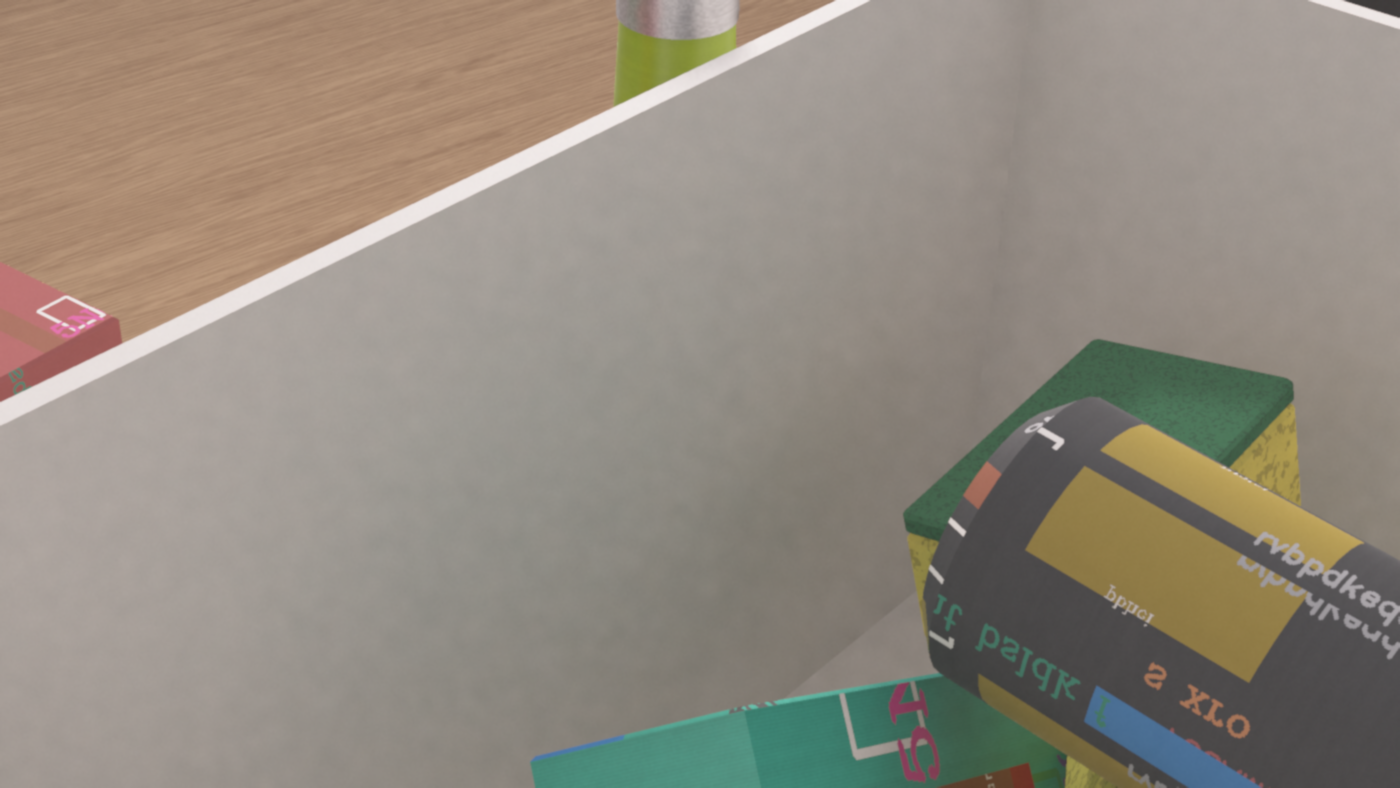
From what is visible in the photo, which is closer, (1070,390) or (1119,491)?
(1119,491)

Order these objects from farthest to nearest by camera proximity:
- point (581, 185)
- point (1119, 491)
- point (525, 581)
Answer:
point (525, 581) → point (581, 185) → point (1119, 491)

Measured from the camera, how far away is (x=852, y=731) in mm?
379

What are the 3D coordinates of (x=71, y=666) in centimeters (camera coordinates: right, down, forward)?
(-11.5, 5.0, 38.1)

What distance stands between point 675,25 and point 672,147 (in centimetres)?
4.4

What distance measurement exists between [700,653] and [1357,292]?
19.7 cm

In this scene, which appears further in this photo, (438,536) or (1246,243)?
(1246,243)

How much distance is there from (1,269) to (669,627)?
0.649 feet

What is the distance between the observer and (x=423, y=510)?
44.4 centimetres

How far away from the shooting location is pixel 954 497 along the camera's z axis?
496 millimetres

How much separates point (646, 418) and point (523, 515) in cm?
4.2

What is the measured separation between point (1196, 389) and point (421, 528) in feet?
0.650

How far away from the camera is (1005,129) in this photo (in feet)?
1.910

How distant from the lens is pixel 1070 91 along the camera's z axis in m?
0.568

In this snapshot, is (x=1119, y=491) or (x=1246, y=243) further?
(x=1246, y=243)

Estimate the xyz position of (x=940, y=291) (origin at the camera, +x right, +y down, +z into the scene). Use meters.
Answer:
(0.068, -0.029, 0.590)

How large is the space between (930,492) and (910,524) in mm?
11

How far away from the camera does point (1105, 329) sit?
0.594 m

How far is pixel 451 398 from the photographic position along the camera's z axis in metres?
0.437

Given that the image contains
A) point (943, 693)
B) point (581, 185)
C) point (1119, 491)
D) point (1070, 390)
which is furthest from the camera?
point (1070, 390)

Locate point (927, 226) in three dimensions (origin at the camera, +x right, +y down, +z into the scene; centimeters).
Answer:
(6.2, -4.6, 56.9)

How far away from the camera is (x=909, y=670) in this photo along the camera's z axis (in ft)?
2.057

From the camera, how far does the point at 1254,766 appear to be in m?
0.346
